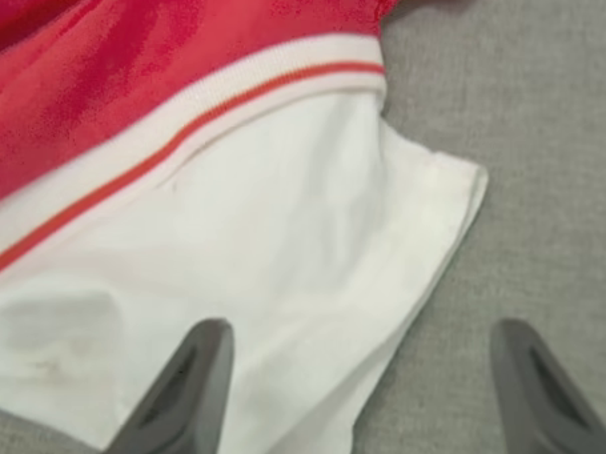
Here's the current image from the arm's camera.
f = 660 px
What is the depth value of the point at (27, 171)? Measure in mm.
174

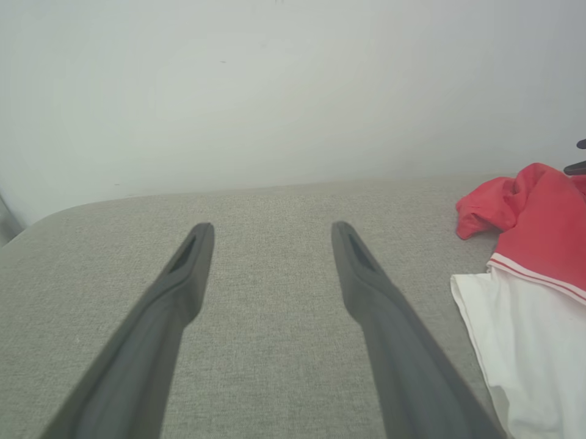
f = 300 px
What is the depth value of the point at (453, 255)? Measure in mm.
289

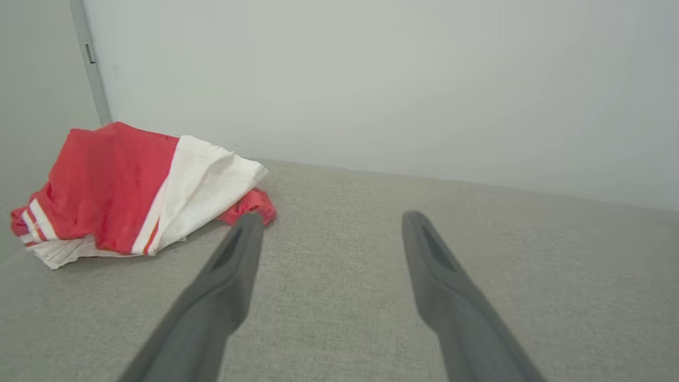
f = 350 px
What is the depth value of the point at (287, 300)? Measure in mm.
267

